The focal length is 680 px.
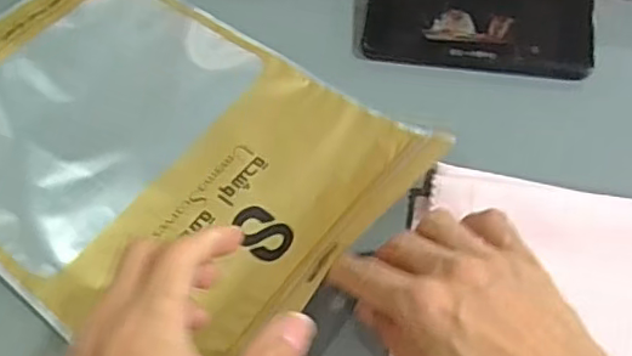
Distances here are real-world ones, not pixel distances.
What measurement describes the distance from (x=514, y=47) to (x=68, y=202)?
33.4cm

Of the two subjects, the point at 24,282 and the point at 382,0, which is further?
the point at 382,0

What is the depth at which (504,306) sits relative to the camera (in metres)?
0.318

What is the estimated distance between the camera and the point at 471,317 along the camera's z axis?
0.315 meters

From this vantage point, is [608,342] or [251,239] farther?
[251,239]

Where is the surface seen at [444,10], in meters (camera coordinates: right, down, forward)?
(0.097, -0.127, 0.517)

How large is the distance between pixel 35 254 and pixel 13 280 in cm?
2.3

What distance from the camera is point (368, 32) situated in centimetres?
51.6

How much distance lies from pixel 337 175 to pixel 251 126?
0.072 m

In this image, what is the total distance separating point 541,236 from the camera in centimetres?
41.5

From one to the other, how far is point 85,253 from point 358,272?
184 millimetres

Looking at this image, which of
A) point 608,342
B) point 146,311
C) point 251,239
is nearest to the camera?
point 146,311

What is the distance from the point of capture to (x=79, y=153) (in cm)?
47.8

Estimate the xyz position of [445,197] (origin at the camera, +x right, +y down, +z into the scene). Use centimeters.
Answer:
(8.0, 1.2, 42.7)

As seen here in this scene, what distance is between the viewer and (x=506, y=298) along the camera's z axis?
321 mm

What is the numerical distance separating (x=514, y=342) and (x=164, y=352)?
153 mm

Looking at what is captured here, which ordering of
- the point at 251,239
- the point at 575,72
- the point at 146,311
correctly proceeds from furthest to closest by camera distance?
the point at 575,72
the point at 251,239
the point at 146,311

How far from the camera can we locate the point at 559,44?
1.641 feet

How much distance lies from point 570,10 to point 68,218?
0.388 metres

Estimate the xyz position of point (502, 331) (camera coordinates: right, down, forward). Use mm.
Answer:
(82, 67, 311)

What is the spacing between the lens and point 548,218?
42.1 centimetres

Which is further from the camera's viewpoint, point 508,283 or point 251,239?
point 251,239

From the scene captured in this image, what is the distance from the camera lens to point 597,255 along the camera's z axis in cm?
40.6
